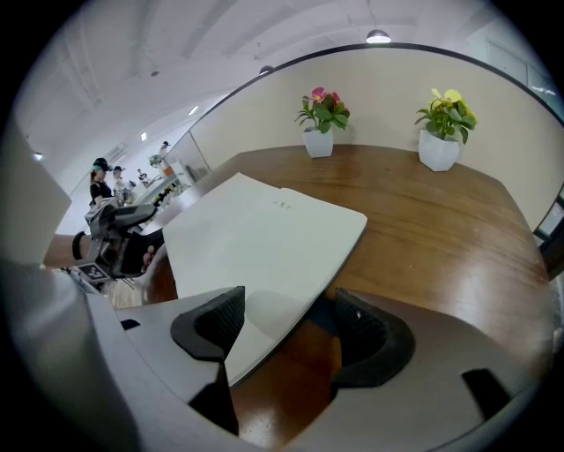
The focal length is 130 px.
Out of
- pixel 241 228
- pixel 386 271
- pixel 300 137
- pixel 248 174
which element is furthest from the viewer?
pixel 300 137

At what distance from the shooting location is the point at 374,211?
0.15 m

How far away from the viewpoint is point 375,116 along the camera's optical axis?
0.24 m

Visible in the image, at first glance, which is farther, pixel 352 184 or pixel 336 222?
pixel 352 184

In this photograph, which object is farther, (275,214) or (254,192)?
(254,192)

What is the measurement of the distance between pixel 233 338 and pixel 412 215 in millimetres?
218

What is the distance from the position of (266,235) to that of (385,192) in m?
0.18

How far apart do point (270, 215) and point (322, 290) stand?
0.382 ft

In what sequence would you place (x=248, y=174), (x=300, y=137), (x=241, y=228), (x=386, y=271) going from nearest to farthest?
(x=386, y=271), (x=241, y=228), (x=248, y=174), (x=300, y=137)

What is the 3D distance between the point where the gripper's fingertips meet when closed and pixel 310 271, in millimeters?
30

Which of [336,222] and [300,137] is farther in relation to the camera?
[300,137]

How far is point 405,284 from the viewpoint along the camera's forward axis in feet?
0.29

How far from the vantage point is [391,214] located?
5.56 inches

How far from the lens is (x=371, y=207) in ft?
0.52

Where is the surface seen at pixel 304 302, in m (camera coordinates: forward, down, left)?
(0.100, 0.064, -0.013)

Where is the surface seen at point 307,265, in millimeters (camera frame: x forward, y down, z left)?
(121, 39, -18)

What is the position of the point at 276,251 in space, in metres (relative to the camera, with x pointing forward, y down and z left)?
(0.141, 0.029, 0.013)

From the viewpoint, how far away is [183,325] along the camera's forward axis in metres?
0.04

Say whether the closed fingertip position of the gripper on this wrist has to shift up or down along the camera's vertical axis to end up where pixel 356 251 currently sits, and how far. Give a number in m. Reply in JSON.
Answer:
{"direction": "up", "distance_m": 0.025}

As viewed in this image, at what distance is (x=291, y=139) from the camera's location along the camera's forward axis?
0.42 metres

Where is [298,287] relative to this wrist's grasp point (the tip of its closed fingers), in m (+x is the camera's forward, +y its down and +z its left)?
(0.003, 0.002, -0.016)

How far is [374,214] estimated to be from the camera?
149 millimetres

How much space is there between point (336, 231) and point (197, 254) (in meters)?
0.19

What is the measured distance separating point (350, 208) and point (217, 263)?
0.18 meters

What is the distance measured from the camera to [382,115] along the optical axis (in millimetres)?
226

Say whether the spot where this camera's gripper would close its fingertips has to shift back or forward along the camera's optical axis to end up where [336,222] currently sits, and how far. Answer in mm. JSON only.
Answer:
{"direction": "forward", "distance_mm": 39}

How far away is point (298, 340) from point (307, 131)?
1.131ft
